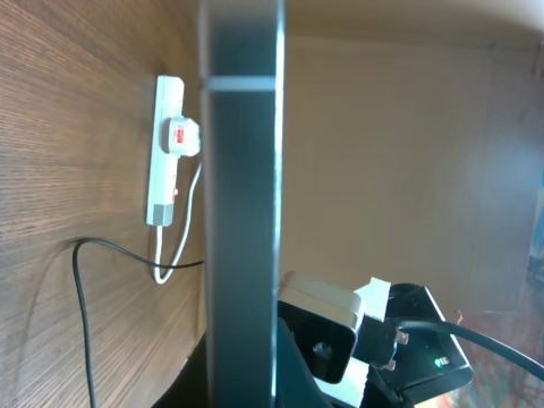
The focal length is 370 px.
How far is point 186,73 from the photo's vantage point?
613 mm

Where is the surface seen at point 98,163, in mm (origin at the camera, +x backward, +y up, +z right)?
(-345, 39, -168)

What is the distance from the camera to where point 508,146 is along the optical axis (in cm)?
88.1

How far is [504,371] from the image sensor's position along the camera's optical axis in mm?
2565

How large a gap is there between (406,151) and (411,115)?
0.08m

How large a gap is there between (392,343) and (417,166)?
78.0 cm

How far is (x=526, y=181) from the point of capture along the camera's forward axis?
88.9cm

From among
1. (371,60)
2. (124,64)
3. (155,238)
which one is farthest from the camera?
(371,60)

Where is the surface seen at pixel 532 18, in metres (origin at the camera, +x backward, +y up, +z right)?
(-0.762, 0.372, 0.521)

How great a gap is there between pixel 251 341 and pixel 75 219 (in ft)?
1.02

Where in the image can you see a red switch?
(180, 135)

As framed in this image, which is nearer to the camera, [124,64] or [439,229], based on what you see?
[124,64]

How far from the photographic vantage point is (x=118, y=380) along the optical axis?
44.7cm

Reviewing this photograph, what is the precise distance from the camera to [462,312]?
36.64 inches

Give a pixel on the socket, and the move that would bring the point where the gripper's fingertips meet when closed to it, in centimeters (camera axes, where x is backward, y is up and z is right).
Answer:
[163, 159], offset (-39.0, 9.4, -13.9)

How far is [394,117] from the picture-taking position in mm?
870

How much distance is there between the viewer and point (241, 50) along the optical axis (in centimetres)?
4.8

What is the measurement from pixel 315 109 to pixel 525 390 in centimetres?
274.5

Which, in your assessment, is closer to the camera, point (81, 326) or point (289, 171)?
point (81, 326)
